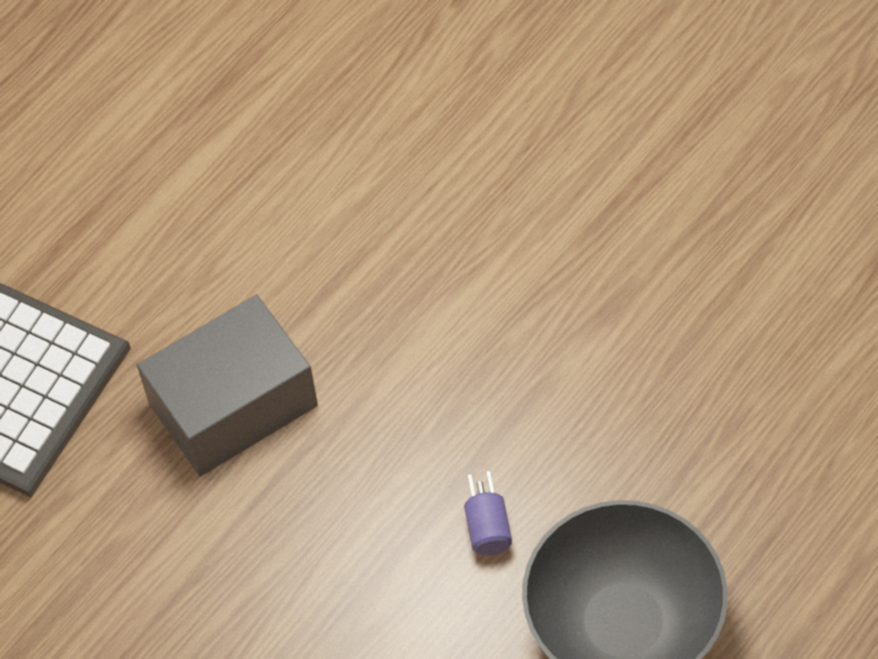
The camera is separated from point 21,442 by 1.72 metres.
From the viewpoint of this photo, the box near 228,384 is 1.69 metres away.
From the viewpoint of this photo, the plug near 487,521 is 1.66 metres away.
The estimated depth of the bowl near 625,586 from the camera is 1.66 metres.
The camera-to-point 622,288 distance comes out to 1.78 metres.
